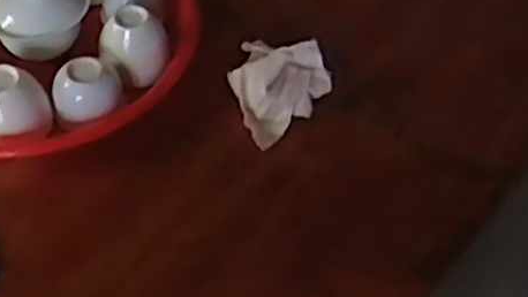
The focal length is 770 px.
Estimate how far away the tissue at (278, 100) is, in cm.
58.8
